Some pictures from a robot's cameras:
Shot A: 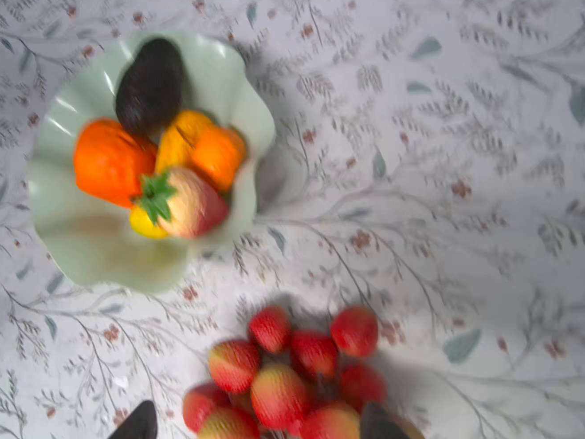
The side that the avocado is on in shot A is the left.
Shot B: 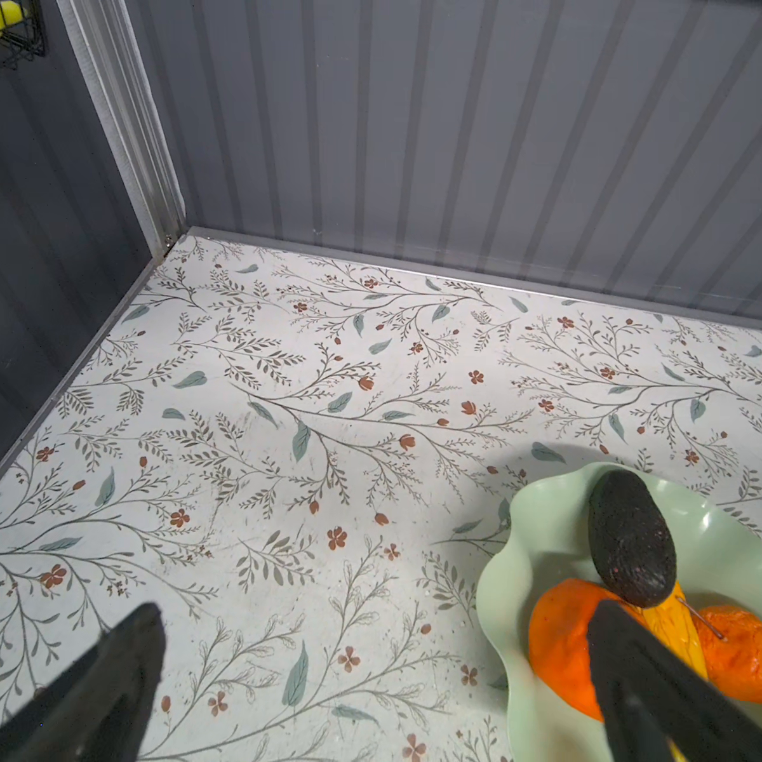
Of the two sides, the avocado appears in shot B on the right.
